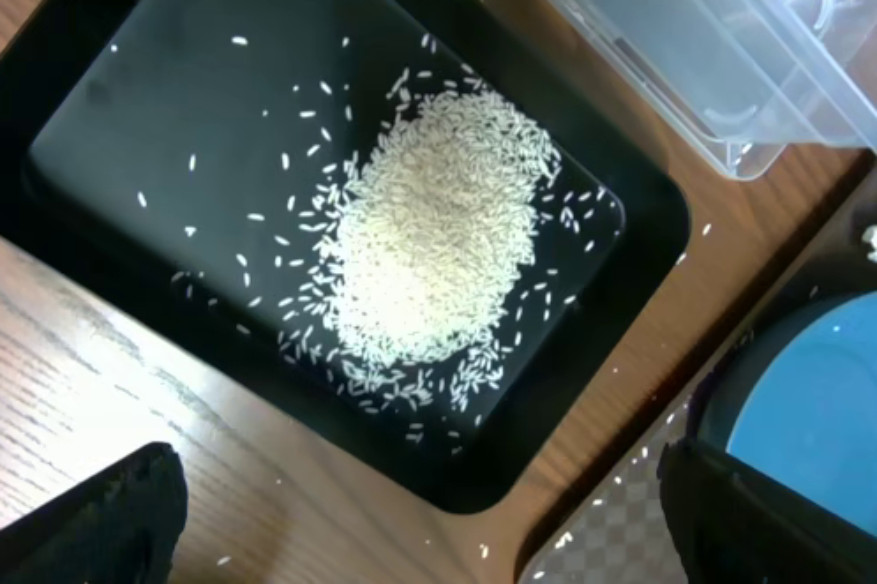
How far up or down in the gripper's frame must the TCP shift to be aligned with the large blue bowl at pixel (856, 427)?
0.171 m down
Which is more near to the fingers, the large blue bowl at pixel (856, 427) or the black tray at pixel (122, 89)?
The black tray
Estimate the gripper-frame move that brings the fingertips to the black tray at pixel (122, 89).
0.127 m left, 0.034 m up and 0.183 m forward
